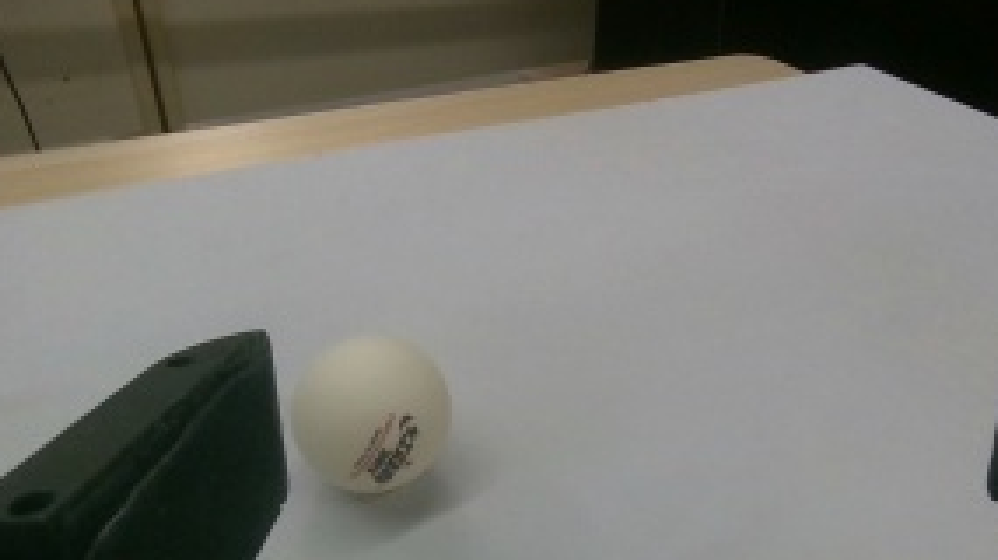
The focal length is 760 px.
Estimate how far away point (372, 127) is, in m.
0.44
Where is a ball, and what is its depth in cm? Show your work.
Position in the image: (372, 418)
Edges: (371, 337), (371, 495)
Span in the image = 495 − 337 = 158 px
True span ≈ 3.9 cm
Depth = focal length × true span / span in the image = 760 × 3.9 / 158 = 18.8 cm
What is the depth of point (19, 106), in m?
1.20
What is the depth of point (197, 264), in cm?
27.7
